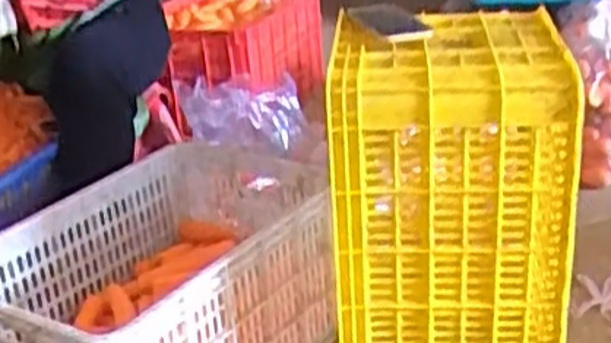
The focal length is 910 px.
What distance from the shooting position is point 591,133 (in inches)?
70.10

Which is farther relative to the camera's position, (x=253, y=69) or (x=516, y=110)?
(x=253, y=69)

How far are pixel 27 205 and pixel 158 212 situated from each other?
0.708 feet

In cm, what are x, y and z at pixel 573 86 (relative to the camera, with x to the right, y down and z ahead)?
(30.0, -9.5, 101.1)

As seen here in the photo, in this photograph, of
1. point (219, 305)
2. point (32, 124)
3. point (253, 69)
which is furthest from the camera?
point (253, 69)

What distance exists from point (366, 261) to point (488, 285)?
0.16 metres

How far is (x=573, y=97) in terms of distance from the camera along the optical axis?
996 mm

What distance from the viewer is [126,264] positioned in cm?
149.1

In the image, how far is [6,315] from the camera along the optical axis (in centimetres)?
115.8

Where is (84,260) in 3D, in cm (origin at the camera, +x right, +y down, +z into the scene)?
(-34.5, 14.0, 143.0)

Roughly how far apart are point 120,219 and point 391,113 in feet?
1.85

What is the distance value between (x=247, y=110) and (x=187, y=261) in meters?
0.30

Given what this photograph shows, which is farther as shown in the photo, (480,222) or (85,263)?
(85,263)

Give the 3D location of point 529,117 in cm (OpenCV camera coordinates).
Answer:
(26.1, -6.3, 105.3)

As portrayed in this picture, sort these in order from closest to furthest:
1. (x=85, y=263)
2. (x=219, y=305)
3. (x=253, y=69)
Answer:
(x=219, y=305), (x=85, y=263), (x=253, y=69)

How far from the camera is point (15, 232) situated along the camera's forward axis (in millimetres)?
1363

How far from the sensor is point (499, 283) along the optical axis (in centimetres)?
112.3

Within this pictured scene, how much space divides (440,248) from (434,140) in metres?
0.17

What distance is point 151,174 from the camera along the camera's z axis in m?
1.51

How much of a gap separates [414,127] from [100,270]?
64.8 centimetres

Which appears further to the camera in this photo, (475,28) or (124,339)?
(475,28)

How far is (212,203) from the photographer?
1.54m

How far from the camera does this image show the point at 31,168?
60.85 inches
